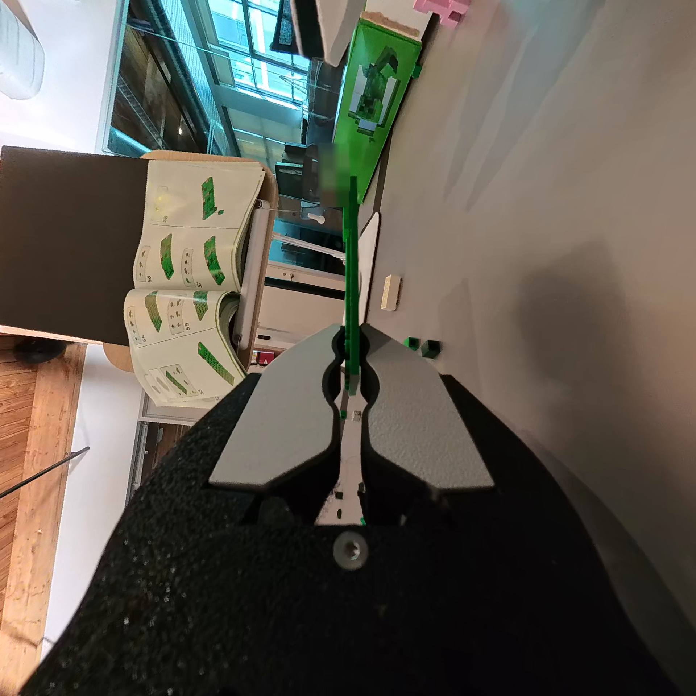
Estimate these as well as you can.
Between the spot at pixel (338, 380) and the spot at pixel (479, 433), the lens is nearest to the spot at pixel (479, 433).
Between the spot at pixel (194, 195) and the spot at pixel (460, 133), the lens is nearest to the spot at pixel (460, 133).
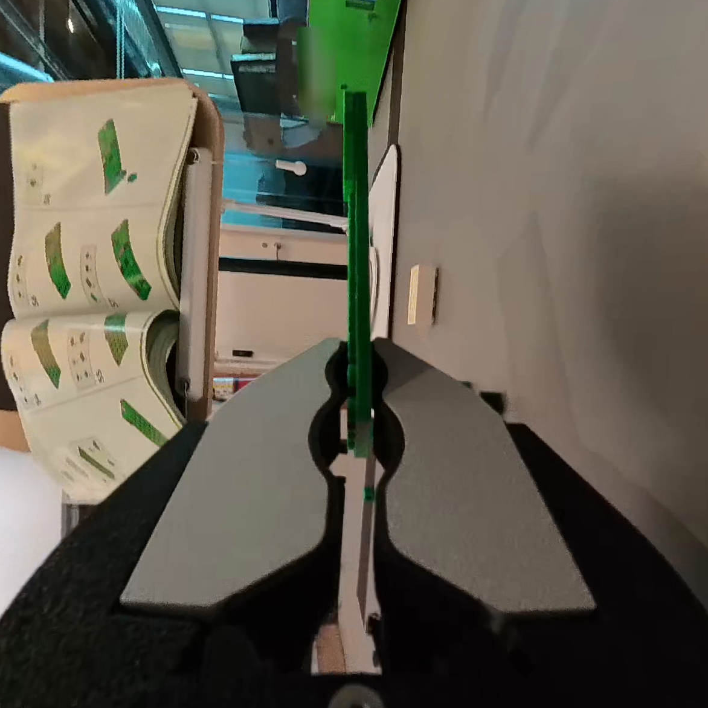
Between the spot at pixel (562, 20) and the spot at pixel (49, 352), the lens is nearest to the spot at pixel (562, 20).
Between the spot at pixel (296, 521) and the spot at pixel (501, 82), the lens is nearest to the spot at pixel (296, 521).
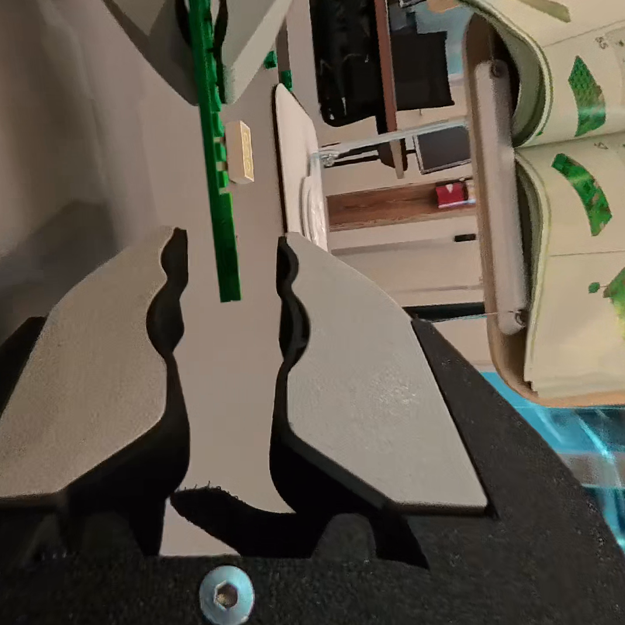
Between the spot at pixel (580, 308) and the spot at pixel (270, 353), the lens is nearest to the spot at pixel (270, 353).
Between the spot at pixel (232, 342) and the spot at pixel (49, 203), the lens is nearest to the spot at pixel (49, 203).
